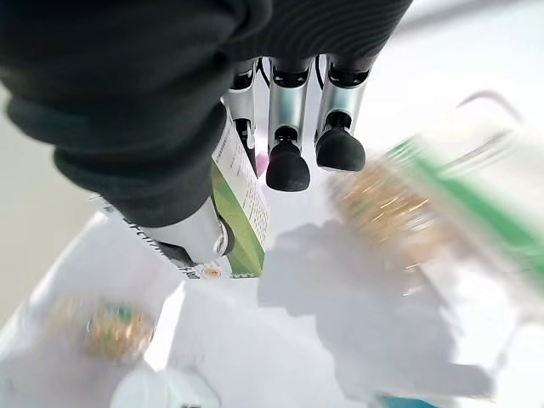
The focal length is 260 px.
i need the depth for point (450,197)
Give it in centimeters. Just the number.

19.3

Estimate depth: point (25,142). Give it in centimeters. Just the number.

45.4

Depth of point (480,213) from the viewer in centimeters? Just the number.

17.7

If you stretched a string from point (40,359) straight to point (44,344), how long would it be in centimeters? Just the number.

1.5

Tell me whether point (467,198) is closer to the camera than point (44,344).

yes

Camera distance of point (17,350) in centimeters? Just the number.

24.2

